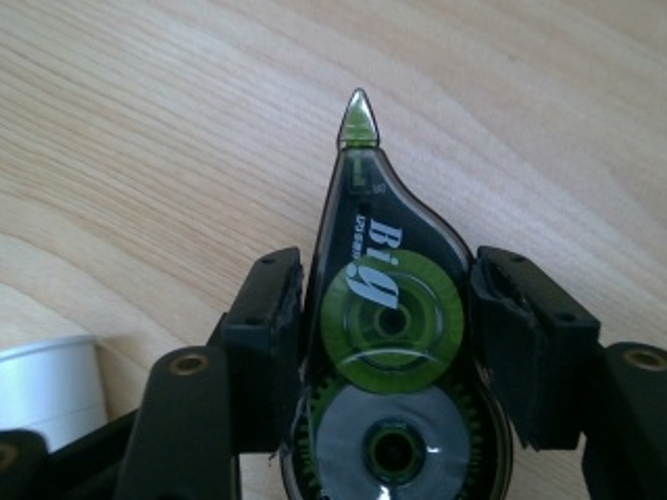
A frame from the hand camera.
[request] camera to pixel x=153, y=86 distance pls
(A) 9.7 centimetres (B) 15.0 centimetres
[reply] (B) 15.0 centimetres
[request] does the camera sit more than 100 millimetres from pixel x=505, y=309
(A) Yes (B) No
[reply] (B) No
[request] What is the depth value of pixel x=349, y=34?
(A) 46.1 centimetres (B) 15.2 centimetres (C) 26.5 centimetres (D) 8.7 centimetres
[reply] (B) 15.2 centimetres
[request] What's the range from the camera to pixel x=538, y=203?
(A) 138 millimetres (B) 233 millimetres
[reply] (A) 138 millimetres
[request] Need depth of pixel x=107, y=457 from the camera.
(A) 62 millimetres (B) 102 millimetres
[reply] (A) 62 millimetres
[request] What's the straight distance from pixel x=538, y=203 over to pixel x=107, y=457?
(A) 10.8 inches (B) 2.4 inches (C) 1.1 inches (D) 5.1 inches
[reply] (D) 5.1 inches
